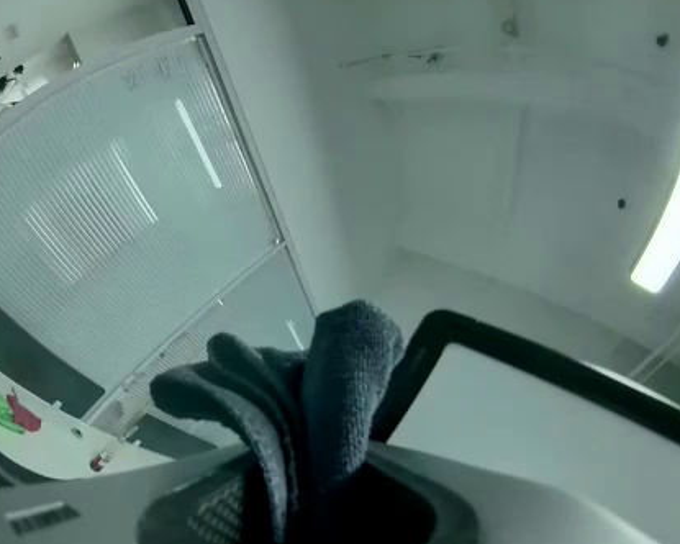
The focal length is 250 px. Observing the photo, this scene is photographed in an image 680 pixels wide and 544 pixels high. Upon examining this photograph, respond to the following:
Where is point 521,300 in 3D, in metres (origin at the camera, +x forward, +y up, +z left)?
(2.045, -0.201, -1.677)

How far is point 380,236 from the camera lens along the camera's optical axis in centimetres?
248.5

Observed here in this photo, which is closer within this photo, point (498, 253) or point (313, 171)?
point (313, 171)

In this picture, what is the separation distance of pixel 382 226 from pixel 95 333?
235.9 centimetres

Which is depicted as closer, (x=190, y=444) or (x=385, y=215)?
(x=190, y=444)

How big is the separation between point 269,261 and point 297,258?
0.229 meters

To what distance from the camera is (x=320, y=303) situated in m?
2.094

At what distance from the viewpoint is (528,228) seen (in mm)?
1798

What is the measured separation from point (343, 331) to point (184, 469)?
2.85 inches

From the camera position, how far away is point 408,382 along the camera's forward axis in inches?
4.75

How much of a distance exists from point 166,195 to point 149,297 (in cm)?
50.5

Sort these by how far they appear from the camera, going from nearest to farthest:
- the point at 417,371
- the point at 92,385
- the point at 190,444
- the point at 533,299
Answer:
the point at 417,371
the point at 92,385
the point at 190,444
the point at 533,299

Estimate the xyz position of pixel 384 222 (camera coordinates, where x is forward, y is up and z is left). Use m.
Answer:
(2.452, 0.491, -0.431)

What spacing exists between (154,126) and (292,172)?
81.5 centimetres

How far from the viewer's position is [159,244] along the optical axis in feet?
3.357

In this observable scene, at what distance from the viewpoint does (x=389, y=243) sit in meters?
2.632

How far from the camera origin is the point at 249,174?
51.56 inches

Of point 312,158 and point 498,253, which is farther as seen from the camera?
point 498,253

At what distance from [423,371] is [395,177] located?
97.37 inches

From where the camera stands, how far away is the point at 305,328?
206.0 centimetres

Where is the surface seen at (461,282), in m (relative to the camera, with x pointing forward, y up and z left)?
(2.376, -0.077, -1.200)

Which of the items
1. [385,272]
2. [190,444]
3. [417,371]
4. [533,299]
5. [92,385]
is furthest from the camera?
[385,272]

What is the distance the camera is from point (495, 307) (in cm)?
211.2
